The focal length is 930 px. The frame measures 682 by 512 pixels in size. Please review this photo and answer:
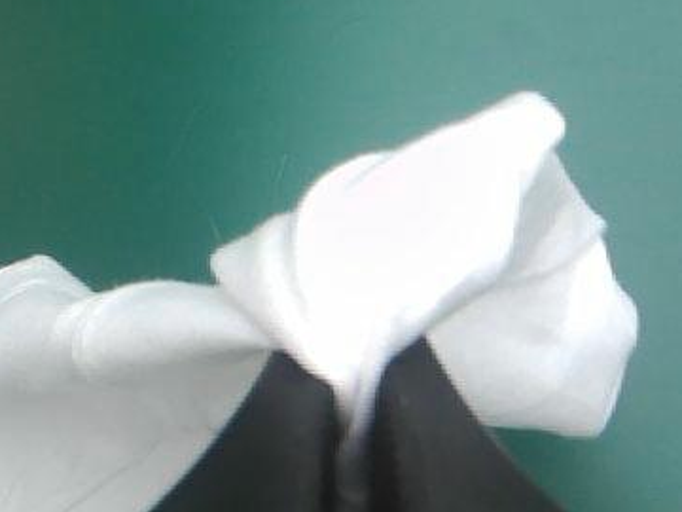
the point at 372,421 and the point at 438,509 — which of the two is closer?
the point at 438,509

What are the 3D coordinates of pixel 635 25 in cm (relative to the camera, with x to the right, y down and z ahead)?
(10.7, -8.3, 33.3)

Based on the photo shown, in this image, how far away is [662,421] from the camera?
11.96 inches

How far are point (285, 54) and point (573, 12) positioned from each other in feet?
0.36

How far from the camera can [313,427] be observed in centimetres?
9.3

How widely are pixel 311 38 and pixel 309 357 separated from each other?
267 millimetres

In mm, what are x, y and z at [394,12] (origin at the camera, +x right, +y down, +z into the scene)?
(21, -93, 352)

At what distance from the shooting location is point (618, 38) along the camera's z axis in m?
0.33

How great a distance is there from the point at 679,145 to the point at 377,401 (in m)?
0.25

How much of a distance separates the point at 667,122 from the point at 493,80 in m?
0.06

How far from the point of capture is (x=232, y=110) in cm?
35.5

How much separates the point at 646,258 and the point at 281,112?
141 mm

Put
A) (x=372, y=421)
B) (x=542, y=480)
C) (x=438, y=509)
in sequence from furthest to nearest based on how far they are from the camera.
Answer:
1. (x=542, y=480)
2. (x=372, y=421)
3. (x=438, y=509)

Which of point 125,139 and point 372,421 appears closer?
point 372,421

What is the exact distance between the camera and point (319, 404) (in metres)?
0.10

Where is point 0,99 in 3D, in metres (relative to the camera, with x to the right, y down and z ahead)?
(-0.137, -0.063, 0.375)

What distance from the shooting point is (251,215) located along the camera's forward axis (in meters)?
0.34

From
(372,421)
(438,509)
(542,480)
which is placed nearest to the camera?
(438,509)

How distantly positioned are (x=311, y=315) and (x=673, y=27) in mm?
267

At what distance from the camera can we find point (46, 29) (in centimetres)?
37.9

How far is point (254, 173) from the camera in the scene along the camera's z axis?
0.35m

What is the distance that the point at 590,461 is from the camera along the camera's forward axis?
30.5cm

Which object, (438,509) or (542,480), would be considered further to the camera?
(542,480)
